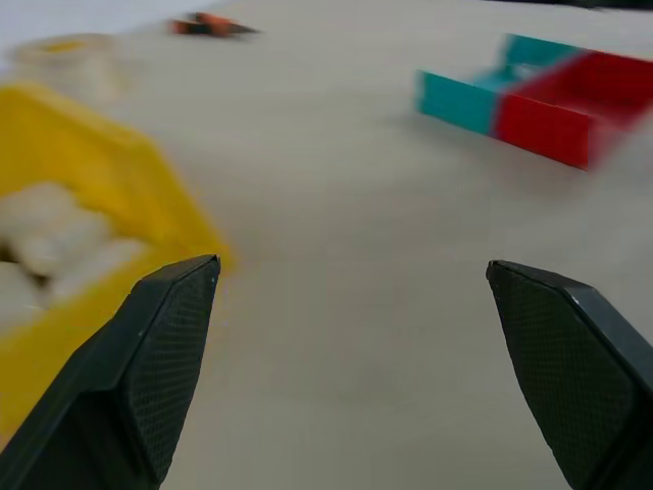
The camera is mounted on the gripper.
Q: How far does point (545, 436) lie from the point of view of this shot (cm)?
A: Looking through the camera, point (545, 436) is about 7.4 cm away.
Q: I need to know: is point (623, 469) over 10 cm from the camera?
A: Nope.
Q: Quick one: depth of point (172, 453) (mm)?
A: Point (172, 453) has a depth from the camera of 69 mm.
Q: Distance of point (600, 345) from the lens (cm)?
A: Looking through the camera, point (600, 345) is about 6.3 cm away.
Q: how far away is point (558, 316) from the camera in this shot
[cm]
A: Point (558, 316) is at a depth of 7.2 cm.
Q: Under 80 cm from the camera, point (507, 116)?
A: Yep.
